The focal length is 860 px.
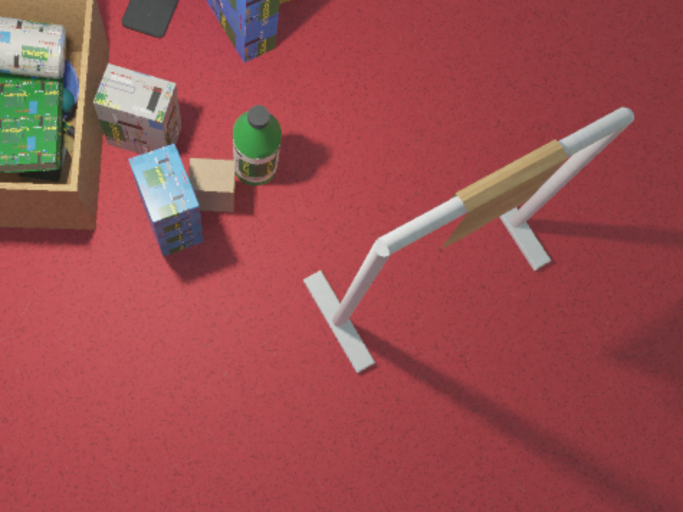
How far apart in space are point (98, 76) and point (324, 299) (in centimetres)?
46.9

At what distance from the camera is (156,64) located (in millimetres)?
1372

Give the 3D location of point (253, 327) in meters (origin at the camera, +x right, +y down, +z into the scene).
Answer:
(-0.130, 0.105, 1.278)

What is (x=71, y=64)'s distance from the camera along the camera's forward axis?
135.1 cm

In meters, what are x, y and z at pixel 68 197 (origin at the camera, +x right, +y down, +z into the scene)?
(-0.365, -0.078, 1.150)

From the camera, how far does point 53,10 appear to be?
124.3 centimetres

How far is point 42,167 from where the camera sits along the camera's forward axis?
3.895ft

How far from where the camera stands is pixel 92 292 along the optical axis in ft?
4.143

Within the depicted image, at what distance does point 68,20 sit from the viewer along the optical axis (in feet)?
4.164

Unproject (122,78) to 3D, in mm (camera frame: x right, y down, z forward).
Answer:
(-304, -247, 1197)

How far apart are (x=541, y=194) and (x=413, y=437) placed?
1.298 feet

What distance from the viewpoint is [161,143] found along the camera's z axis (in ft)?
4.136

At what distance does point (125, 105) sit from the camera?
1187mm

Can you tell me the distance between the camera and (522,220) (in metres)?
1.324
